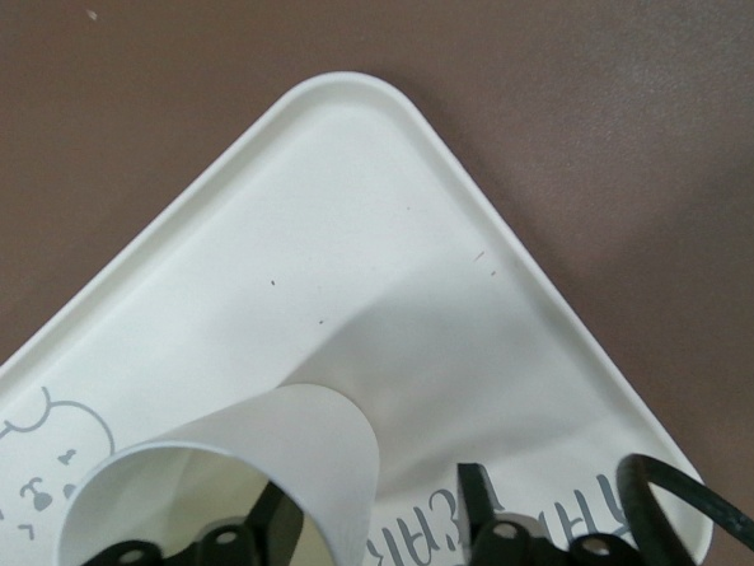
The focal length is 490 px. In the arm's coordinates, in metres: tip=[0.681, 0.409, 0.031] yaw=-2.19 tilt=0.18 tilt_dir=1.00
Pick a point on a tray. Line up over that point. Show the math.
Tray: at (337, 257)
Going straight down, the gripper lands at: (377, 486)
Offset right in the picture: about -0.021 m
Offset up in the picture: about 0.076 m
Picture right, in the arm's axes = (cos(yaw), sin(yaw)) = (cos(-2.19), sin(-2.19)) = (-0.580, -0.814)
Picture up, in the arm's axes = (-sin(yaw), cos(yaw)) = (0.814, -0.580)
Move = offset right * picture right + offset up * picture up = -0.021 * (-0.580, -0.814) + 0.076 * (0.814, -0.580) = (0.074, -0.027) m
Target = tip + move = (0.681, 0.409) + (0.074, -0.027) = (0.755, 0.382) m
Distance to move = sqrt(0.074^2 + (-0.027)^2) = 0.079 m
Lined up already (within 0.02 m)? 0.079 >= 0.02, so no
